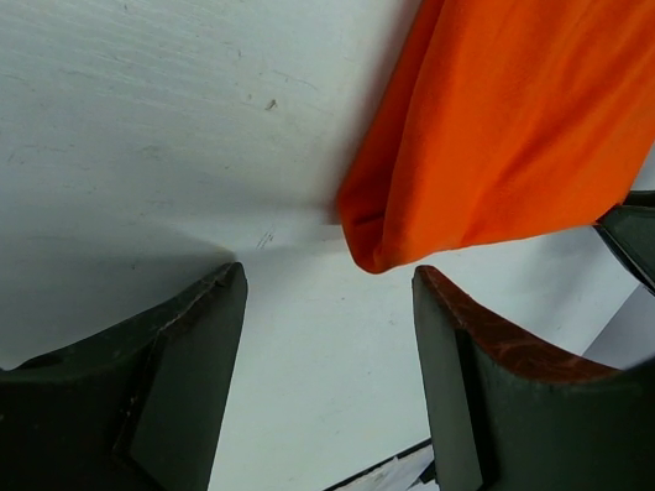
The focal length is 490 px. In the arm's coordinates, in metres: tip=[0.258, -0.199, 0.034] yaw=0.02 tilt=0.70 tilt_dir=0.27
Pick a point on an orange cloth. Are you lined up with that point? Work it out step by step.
Orange cloth: pixel (560, 36)
Spot straight below the gripper: (291, 241)
Gap right in the picture ~ 0.096 m
Gap up in the picture ~ 0.051 m
Picture right, in the arm's axes = (cos(yaw), sin(yaw)) = (cos(0.02), sin(0.02)) = (1.000, 0.020)
Picture up, in the arm's axes = (-sin(yaw), cos(yaw)) = (-0.020, 1.000)
Move = gap right * picture right + gap up * picture up = 0.096 * (1.000, 0.020) + 0.051 * (-0.020, 1.000) = (0.095, 0.053) m
Goal = tip + move = (0.258, -0.199) + (0.095, 0.053) = (0.353, -0.146) m
Distance to move = sqrt(0.095**2 + 0.053**2) = 0.109 m
Lined up (within 0.02 m)? 0.109 >= 0.02, so no
